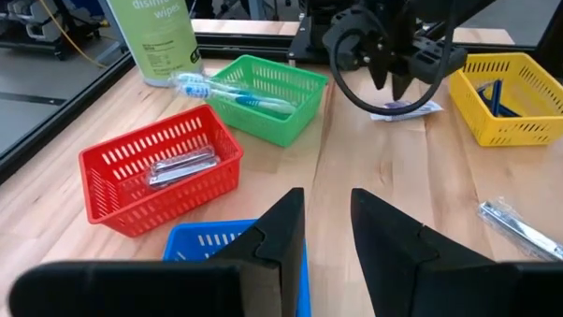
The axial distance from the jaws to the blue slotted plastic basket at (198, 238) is 122 mm.
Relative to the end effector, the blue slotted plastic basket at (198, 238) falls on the left.
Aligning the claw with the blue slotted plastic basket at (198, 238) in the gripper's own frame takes 100 mm to the left and 105 mm down.
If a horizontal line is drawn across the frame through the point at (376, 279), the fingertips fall above it.
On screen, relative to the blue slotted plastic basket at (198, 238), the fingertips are higher.
